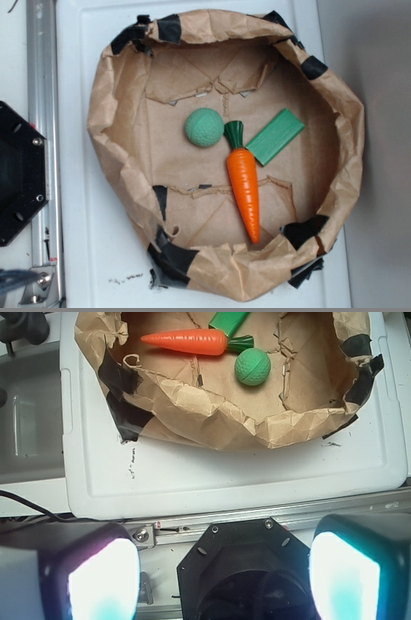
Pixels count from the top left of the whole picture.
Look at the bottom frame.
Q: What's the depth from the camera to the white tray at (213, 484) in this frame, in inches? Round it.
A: 11
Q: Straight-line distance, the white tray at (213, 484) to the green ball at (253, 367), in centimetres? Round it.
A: 14
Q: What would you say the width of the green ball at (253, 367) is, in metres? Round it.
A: 0.04
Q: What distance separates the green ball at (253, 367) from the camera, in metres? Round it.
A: 0.26
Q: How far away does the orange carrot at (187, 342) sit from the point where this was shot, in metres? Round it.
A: 0.26
